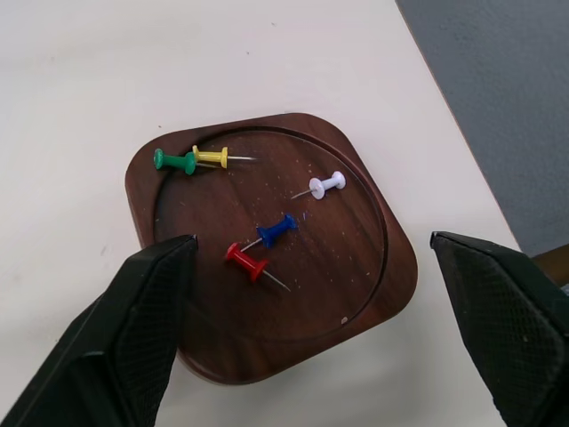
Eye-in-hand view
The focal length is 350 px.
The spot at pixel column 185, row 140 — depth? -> 0.135 meters.
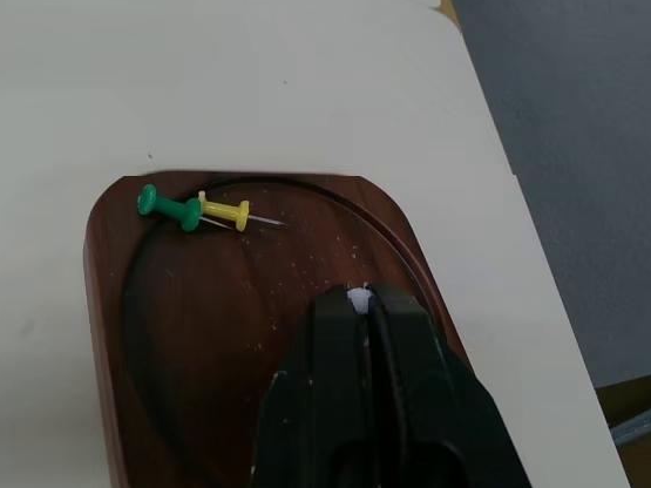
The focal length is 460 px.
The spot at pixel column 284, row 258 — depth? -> 0.121 meters.
